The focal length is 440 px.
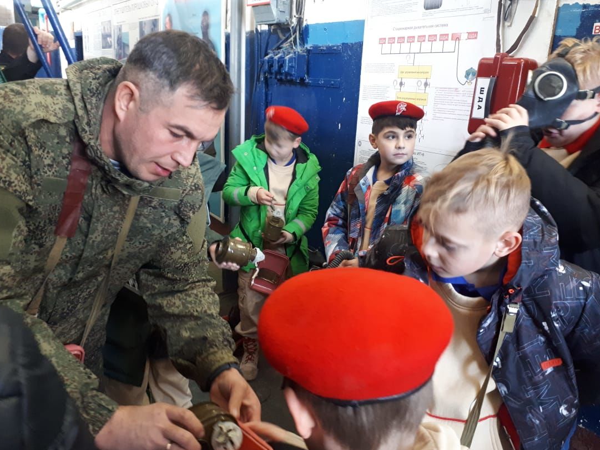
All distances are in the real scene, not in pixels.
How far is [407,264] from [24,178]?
1081 mm

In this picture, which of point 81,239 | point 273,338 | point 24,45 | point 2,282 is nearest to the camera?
point 273,338

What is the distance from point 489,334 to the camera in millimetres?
1220

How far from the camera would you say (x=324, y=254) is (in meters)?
3.34

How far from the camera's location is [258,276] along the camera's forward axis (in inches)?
110

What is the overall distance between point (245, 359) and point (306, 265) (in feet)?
2.42

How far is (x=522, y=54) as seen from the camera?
82.3 inches

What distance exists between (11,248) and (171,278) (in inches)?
20.8

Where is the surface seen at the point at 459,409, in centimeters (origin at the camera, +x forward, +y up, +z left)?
(127, -53, -46)

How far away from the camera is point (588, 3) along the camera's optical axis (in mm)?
1814

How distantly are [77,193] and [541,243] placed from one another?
50.7 inches

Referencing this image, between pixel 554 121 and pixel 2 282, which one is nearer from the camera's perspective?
pixel 2 282

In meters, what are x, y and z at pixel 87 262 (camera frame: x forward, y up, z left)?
(1.37, -0.11, 0.65)

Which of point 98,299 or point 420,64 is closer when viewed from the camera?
point 98,299

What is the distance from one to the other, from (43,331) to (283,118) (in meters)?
2.03

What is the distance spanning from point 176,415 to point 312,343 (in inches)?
21.8

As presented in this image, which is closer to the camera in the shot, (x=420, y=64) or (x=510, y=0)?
(x=510, y=0)

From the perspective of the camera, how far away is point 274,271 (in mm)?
2749

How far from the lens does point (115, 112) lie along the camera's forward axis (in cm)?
129

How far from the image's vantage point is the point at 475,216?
1.17 metres

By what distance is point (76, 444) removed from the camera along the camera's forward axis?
2.00 ft

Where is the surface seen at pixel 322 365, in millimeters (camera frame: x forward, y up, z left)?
(644, -204, -33)

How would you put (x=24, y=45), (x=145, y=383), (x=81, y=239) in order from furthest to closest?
(x=24, y=45) → (x=145, y=383) → (x=81, y=239)
